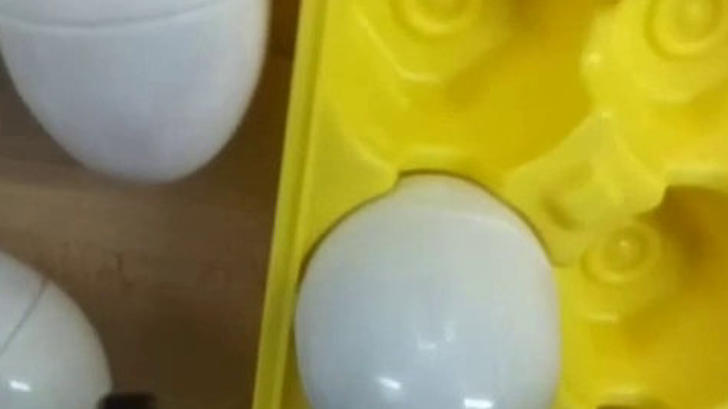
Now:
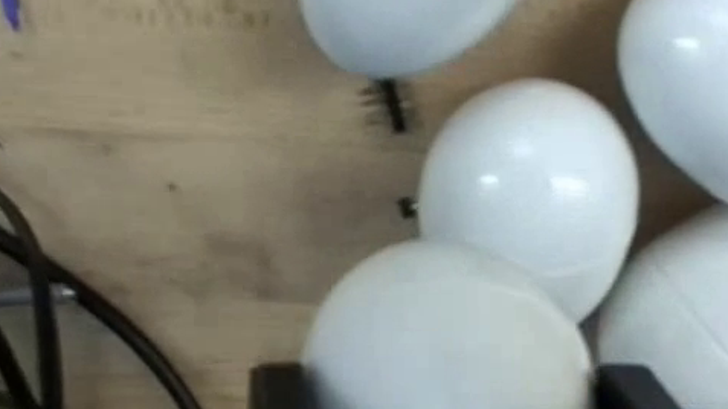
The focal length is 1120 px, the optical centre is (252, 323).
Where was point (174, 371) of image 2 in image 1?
out of view
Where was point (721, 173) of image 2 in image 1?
out of view
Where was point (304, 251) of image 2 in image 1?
out of view
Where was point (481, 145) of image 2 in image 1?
out of view
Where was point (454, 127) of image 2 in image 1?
out of view
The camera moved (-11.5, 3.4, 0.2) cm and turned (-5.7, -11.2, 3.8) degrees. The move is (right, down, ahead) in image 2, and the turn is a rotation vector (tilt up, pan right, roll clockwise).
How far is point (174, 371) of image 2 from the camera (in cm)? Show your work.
In image 1: out of view, so can't triangulate
Depth ~ 30.0 cm
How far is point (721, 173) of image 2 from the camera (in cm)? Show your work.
In image 1: out of view, so can't triangulate
Depth ~ 21.4 cm
